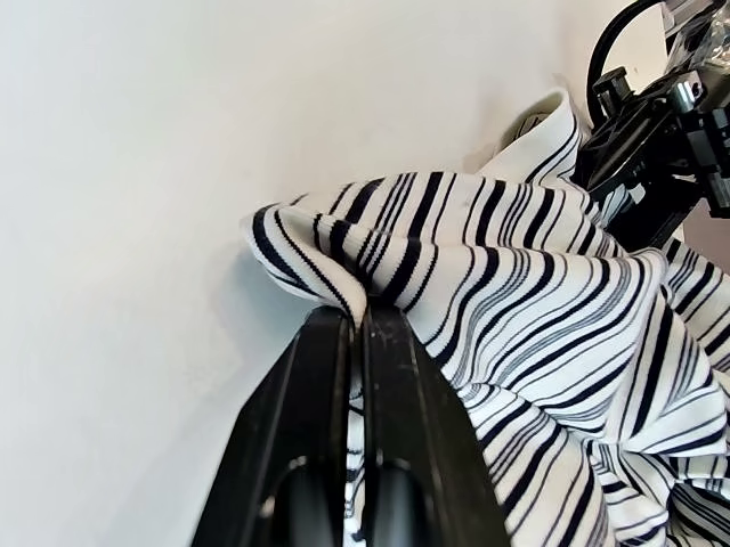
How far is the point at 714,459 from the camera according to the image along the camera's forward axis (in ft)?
0.472

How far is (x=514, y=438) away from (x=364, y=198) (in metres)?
0.093

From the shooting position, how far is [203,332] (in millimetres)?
90

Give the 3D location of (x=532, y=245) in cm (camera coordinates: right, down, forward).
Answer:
(5.9, -1.8, 12.4)

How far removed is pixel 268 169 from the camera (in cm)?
10.7

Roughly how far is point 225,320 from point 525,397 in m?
0.100

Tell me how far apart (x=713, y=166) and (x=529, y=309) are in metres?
0.141

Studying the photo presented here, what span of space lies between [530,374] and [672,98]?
0.152 metres

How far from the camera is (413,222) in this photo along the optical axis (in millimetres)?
109

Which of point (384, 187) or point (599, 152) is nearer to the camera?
point (384, 187)

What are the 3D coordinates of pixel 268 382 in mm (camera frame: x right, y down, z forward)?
(-19, 17, 65)

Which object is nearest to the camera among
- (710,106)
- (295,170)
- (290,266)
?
(290,266)

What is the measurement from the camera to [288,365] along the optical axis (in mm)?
66

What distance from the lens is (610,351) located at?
0.384 feet

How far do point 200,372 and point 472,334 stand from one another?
0.077 meters

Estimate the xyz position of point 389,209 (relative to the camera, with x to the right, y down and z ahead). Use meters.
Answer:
(0.007, -0.026, 0.107)

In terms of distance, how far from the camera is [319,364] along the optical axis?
6.6 cm

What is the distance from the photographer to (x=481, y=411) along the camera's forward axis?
0.373ft

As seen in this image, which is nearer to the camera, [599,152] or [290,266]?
[290,266]

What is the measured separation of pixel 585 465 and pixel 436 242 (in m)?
0.100

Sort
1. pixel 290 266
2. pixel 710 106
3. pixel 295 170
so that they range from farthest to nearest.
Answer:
pixel 710 106 → pixel 295 170 → pixel 290 266

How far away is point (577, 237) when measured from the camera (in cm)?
12.9

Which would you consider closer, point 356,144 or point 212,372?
point 212,372
